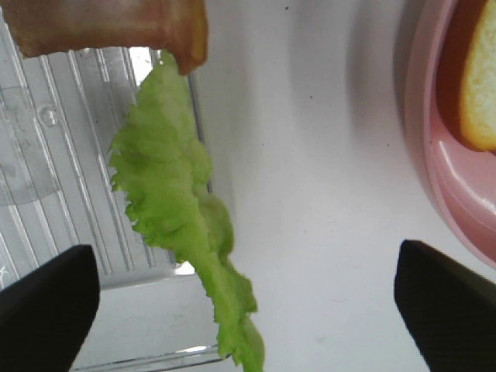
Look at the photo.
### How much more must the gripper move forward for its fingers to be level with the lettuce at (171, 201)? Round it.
6cm.

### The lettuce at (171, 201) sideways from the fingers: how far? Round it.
Left 3cm.

